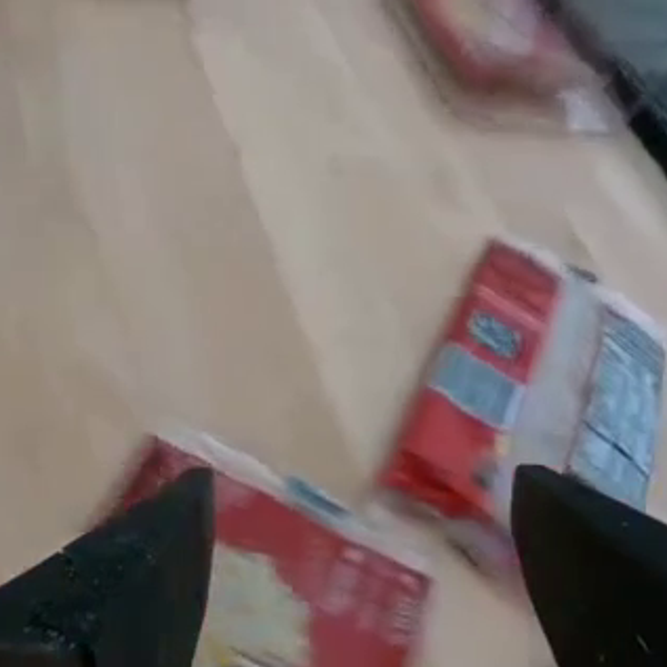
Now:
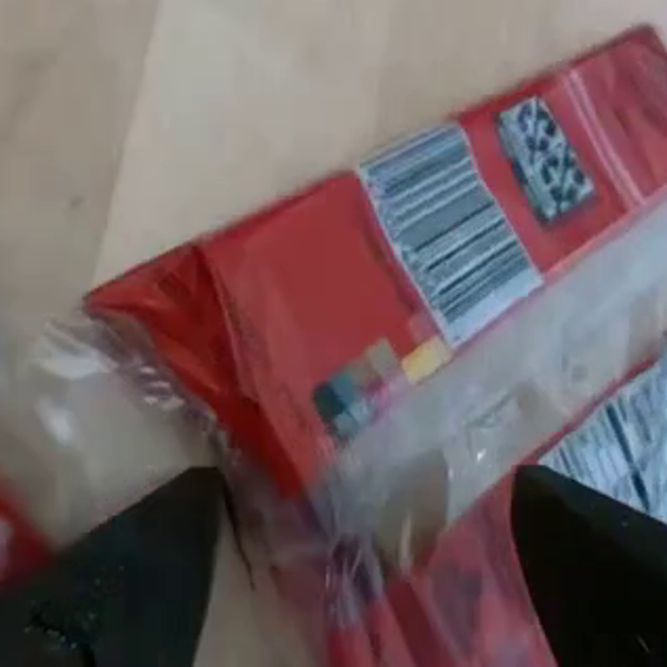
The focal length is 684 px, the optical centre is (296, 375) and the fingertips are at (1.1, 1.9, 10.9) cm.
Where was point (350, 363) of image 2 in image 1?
[476, 460]
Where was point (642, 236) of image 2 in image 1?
[553, 341]
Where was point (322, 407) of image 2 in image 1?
[477, 481]
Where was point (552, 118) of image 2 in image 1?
[487, 314]
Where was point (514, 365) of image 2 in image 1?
[534, 427]
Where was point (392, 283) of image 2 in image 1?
[471, 421]
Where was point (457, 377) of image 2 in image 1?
[518, 444]
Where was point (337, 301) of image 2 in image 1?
[460, 440]
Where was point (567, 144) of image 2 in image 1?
[498, 321]
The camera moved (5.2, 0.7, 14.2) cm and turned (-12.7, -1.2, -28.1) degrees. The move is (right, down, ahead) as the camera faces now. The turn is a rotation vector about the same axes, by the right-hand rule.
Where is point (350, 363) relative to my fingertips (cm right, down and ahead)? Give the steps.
In image 1: (476, 460)
Lens distortion: small
With the camera's turn undone = (476, 460) rotated by (12.7, 1.2, 28.1) degrees = (463, 391)
Shift in x = 463 - 350 = 113 px
Pixels from centre = 463 - 296 = 167 px
Depth = (focal length × move right - pixels from centre × move ahead) / shift = (684 × 5.2 - 167 × 14.2) / 113 = (3556.8 - 2371.4) / 113 = 1185.4 / 113 = 10.5 cm
Right of the camera = (x - centre x) × depth / focal length = (350 - 296) × 10.5 / 684 = 0.8 cm
Down from the camera = (y - centre y) × depth / focal length = (363 - 375) × 10.5 / 684 = -0.2 cm
Offset = (right, down, depth) - fingertips = (0.8, -0.2, 10.5) - (1.1, 1.9, 10.9) = (-0.3, -2.1, -0.4) cm
Between the fingers? no
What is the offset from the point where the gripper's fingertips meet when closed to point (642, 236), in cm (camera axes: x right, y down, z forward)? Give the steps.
In image 1: (553, 341)
Lens distortion: small
With the camera's turn undone = (553, 341) rotated by (12.7, 1.2, 28.1) degrees = (595, 324)
Shift in y = 324 - 236 = 88 px
Pixels from centre = 324 - 375 = -51 px
Depth = (focal length × move down - pixels from centre × move ahead) / shift = (684 × 0.7 - (-51) × 14.2) / 88 = (478.8 - (-724.2)) / 88 = 1203 / 88 = 13.7 cm
Right of the camera = (x - centre x) × depth / focal length = (642 - 296) × 13.7 / 684 = 6.9 cm
Down from the camera = (y - centre y) × depth / focal length = (236 - 375) × 13.7 / 684 = -2.8 cm
Offset = (right, down, depth) - fingertips = (6.9, -2.8, 13.7) - (1.1, 1.9, 10.9) = (5.8, -4.7, 2.8) cm
Between the fingers? no
